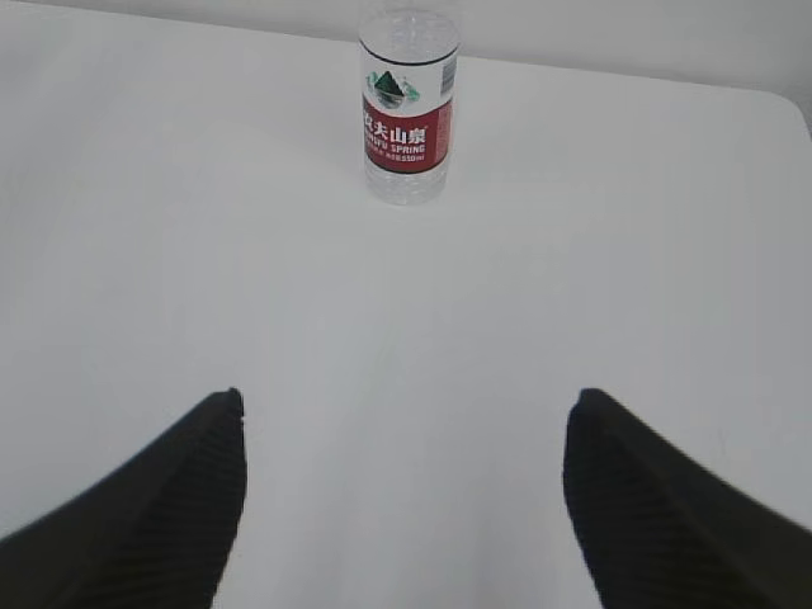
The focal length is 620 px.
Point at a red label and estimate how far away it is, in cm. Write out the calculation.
Pixel: (404, 145)
Endpoints: (365, 136), (449, 137)
Size in the image = sqrt((449 - 365)**2 + (137 - 136)**2) = 84 px
Real size ~ 5.9 cm
Depth = focal length * real size / size in the image = 620 * 5.9 / 84 = 43.5 cm
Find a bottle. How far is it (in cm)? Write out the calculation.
Pixel: (410, 37)
Endpoints: (363, 102), (452, 102)
Size in the image = 452 - 363 = 89 px
Real size ~ 5.9 cm
Depth = focal length * real size / size in the image = 620 * 5.9 / 89 = 41.1 cm
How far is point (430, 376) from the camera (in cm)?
38.6
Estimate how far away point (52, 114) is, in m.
0.53
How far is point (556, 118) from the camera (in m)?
0.55
